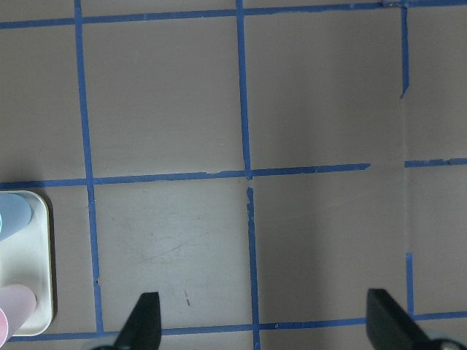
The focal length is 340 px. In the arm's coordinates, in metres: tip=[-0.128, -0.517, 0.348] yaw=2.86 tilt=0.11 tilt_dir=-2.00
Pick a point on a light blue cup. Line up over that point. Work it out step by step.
Light blue cup: at (15, 208)
Going straight down, the gripper lands at: (242, 212)
Offset right in the image ~ -0.316 m
Offset up in the image ~ 0.020 m
Image right, in the arm's axes = (cos(yaw), sin(yaw)) = (cos(2.86), sin(2.86)) = (-0.961, 0.278)
Image up, in the arm's axes = (-sin(yaw), cos(yaw)) = (-0.278, -0.961)
Move = offset right * image right + offset up * image up = -0.316 * (-0.961, 0.278) + 0.020 * (-0.278, -0.961) = (0.298, -0.107) m
Target = tip + move = (-0.128, -0.517) + (0.298, -0.107) = (0.170, -0.624) m
Length of the move = sqrt(0.298**2 + (-0.107)**2) = 0.317 m
Lined up before the move (within 0.02 m)? 0.317 >= 0.02, so no
